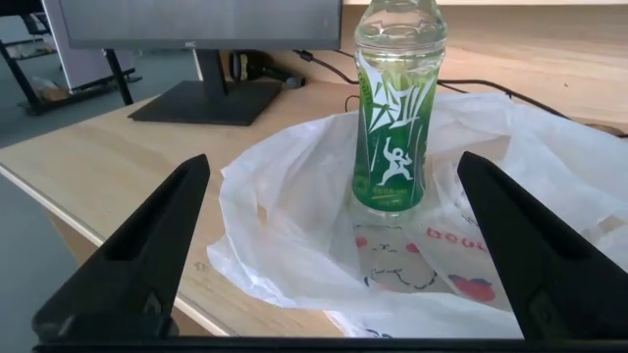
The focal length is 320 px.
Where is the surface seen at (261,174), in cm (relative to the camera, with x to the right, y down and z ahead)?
(-4.0, -0.2, 25.9)

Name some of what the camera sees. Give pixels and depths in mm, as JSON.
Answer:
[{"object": "bag", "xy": [285, 226], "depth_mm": 250}, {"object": "bottle", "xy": [395, 127], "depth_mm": 252}]

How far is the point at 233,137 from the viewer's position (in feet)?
1.589

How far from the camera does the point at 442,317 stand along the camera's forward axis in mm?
178

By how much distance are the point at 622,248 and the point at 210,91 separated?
596 millimetres

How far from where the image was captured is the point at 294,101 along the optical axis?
22.95 inches

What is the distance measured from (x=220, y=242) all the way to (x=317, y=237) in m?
0.092

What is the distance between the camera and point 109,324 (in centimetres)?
5.9

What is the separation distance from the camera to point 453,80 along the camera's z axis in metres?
0.532

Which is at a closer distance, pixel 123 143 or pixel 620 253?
pixel 620 253

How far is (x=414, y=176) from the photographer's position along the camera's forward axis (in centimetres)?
28.0

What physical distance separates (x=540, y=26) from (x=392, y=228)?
1.251 ft

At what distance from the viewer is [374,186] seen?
286 millimetres

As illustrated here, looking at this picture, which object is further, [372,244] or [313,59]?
[313,59]

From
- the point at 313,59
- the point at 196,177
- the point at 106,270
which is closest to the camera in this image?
the point at 106,270

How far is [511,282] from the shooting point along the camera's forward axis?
0.287 feet

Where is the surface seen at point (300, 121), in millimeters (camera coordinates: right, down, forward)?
(-16, -89, 516)

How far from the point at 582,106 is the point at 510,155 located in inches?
11.50
